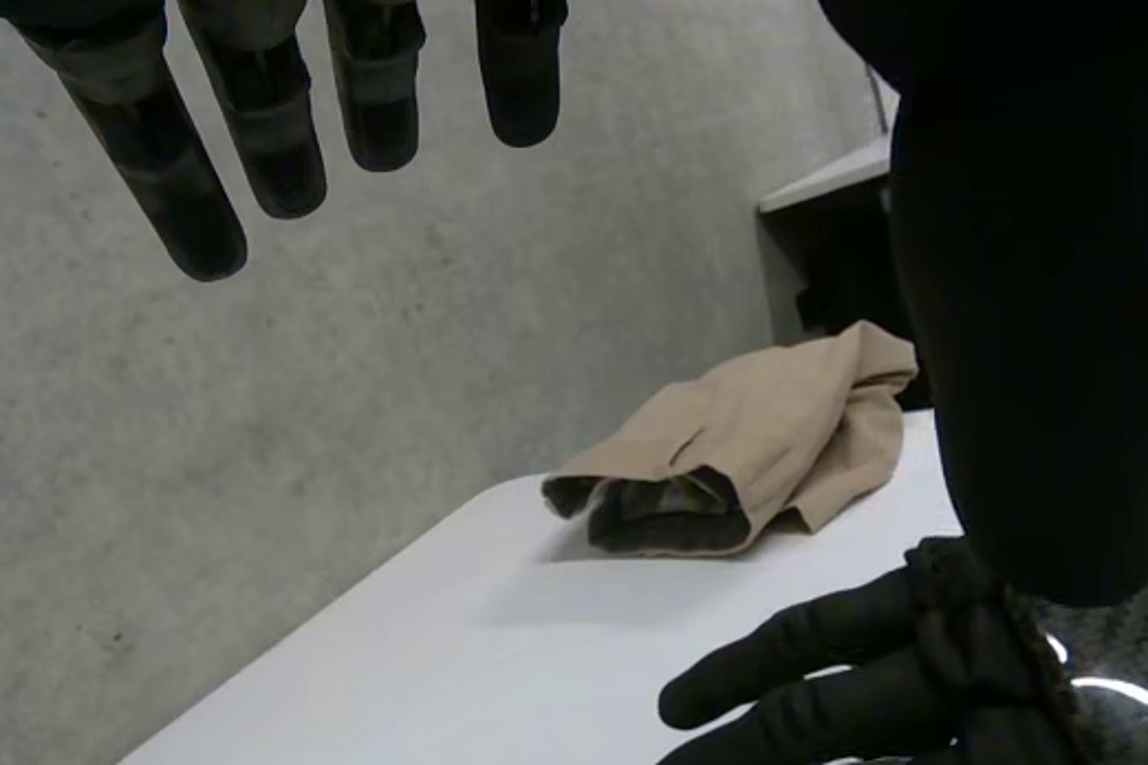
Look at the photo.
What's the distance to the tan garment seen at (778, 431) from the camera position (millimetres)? 552
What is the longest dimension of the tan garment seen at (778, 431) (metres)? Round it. 0.26
